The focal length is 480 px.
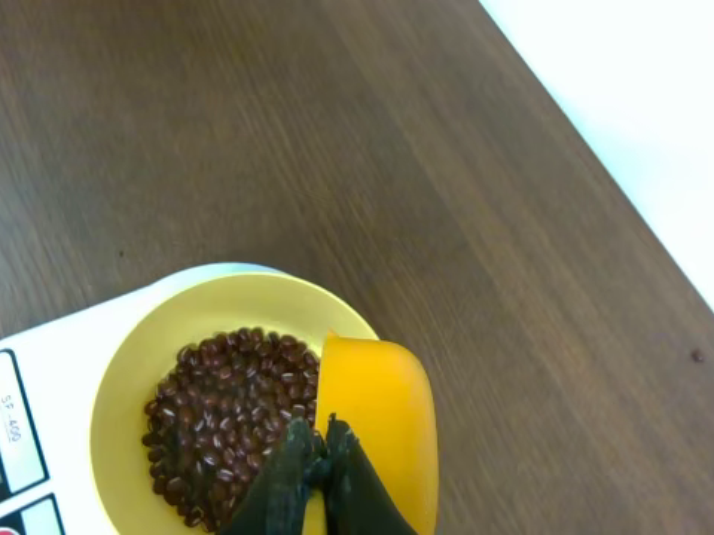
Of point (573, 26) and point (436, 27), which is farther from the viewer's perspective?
point (436, 27)

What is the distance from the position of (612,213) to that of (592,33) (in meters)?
0.134

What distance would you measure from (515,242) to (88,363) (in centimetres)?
27.8

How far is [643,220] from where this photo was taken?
1.254ft

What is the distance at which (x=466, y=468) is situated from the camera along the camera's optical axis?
0.904 feet

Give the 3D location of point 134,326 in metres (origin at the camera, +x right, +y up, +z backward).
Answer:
(-0.087, -0.023, -0.182)

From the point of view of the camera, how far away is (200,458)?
201 mm

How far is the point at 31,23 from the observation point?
33.0cm

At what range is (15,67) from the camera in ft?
1.025

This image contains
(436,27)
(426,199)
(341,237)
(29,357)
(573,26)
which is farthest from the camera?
(436,27)

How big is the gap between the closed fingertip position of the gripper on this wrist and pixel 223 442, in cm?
12.7

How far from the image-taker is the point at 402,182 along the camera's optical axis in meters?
0.346

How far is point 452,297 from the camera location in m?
0.318

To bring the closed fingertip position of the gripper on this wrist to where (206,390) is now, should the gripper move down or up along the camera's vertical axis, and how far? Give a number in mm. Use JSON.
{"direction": "down", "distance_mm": 21}

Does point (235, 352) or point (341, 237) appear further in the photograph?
point (341, 237)

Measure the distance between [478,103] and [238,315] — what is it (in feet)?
0.908

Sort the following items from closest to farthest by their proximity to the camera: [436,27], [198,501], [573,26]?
[198,501]
[573,26]
[436,27]

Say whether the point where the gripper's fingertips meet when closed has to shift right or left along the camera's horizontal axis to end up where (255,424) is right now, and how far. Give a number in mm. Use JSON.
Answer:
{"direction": "left", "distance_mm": 38}

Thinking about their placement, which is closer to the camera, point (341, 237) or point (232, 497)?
point (232, 497)

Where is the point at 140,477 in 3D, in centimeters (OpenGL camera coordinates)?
(-8.7, -8.5, -18.8)

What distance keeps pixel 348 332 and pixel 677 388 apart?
0.249 metres

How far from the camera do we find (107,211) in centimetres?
28.7

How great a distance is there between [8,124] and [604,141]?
1.408 ft

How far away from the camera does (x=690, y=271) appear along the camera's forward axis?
1.199 ft

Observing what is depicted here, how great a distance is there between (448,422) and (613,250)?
18.7 centimetres

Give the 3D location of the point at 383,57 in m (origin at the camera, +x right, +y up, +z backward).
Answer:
(0.020, 0.170, -0.392)

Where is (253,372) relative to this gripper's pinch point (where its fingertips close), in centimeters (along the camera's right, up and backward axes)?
(-4.1, -1.4, -12.5)
